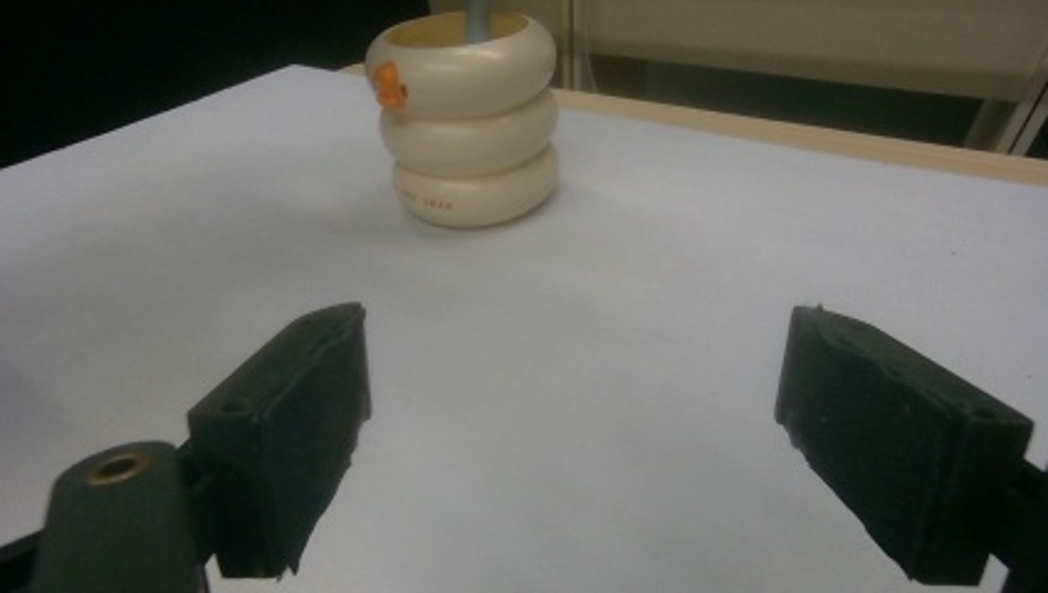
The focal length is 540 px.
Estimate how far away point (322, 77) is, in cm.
55.6
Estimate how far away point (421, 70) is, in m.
0.26
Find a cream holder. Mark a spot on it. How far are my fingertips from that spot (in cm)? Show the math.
Where the fingertips would meet: at (565, 327), depth ≈ 11.2 cm
Cream holder: at (468, 105), depth ≈ 26.8 cm
Ahead = object depth - fingertip depth = 26.8 - 11.2 = 15.6 cm
Right of the fingertips ≈ -3.6 cm
Down from the fingertips ≈ -10.2 cm
Straight-line distance = √(ahead² + right² + down²) = √(15.6² + (-3.6)² + (-10.2)²) = 19.0 cm
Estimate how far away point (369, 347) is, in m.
0.25
